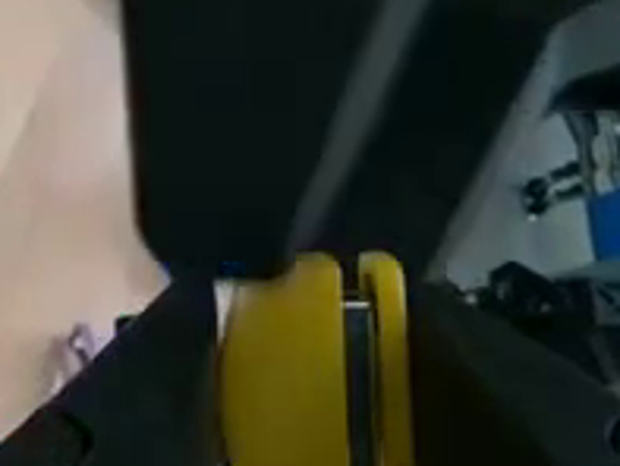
For this image, determine the depth of the yellow stapler at [297, 454]. Use centimeters.
Answer:
Its depth is about 10 cm.
If I'm looking through this camera, how far away is the spot at [4, 240] in centimeters?
Answer:
It's 44 cm away.
Say the depth of the spot at [114, 454]. Use centimeters.
Answer:
That's 7 cm.
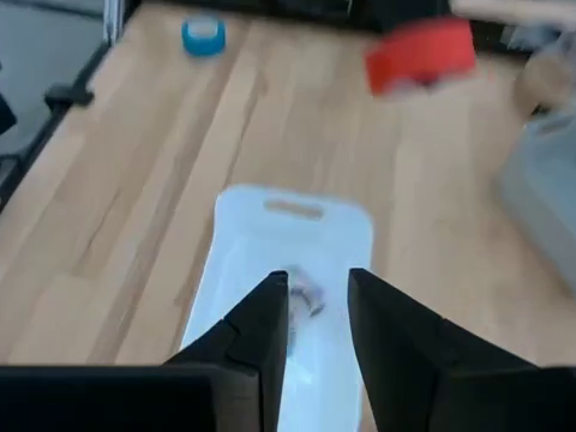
For this image, determine the depth of the spot at [76, 231]. Use centimeters.
Answer:
Its depth is about 41 cm.
If I'm looking through this camera, how far away is the spot at [546, 360] in centimeters?
Answer:
It's 36 cm away.
Say the depth of the spot at [574, 258]. Use centimeters.
Answer:
That's 38 cm.
